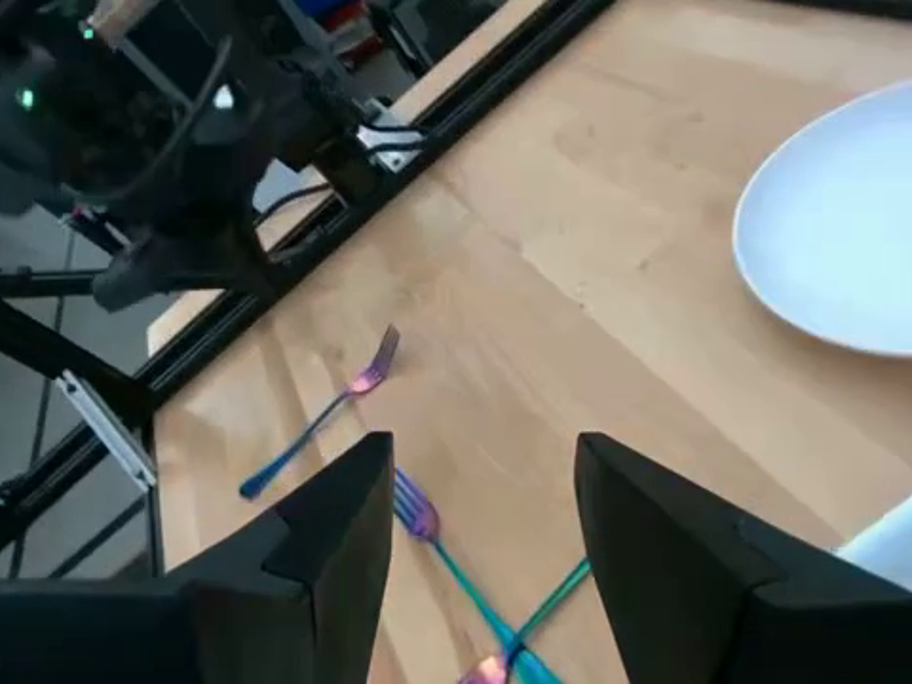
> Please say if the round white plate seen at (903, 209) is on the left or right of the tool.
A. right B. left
A
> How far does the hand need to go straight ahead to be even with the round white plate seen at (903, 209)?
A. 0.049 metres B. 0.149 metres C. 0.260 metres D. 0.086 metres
C
